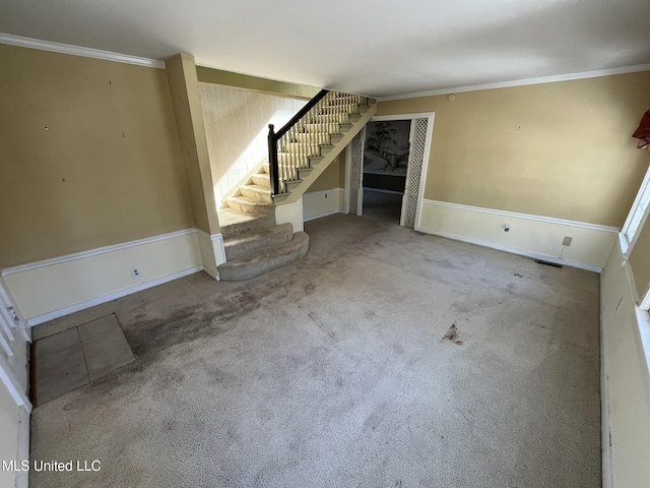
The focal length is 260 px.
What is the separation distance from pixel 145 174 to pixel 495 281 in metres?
4.23

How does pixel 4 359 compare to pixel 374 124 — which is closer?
pixel 4 359

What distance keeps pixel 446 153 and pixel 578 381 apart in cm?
352

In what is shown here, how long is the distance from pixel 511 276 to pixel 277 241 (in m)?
3.15

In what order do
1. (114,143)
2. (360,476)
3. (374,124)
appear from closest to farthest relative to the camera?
(360,476), (114,143), (374,124)

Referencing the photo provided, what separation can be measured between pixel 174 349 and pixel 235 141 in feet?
11.0

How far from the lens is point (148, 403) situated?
170cm

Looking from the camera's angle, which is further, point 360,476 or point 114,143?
point 114,143

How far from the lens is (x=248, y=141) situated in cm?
446

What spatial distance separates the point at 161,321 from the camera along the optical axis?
249 centimetres

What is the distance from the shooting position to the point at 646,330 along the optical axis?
1415mm

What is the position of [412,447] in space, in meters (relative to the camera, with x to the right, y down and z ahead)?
(0.49, 1.13, 1.44)

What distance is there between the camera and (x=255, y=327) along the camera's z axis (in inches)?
94.7

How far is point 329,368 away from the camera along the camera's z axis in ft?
6.43

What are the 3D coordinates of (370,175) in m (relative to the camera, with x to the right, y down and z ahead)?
(1.54, -2.33, 8.77)

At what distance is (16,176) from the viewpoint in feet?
7.05

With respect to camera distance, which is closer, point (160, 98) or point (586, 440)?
point (586, 440)

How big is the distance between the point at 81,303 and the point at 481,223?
534 centimetres

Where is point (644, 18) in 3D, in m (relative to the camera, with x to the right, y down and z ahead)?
(2.07, -1.46, 1.67)

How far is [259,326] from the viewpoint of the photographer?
7.94ft

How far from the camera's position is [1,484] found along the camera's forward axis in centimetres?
110

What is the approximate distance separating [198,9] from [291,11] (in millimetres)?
588

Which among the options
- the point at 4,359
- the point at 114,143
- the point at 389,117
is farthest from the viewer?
the point at 389,117
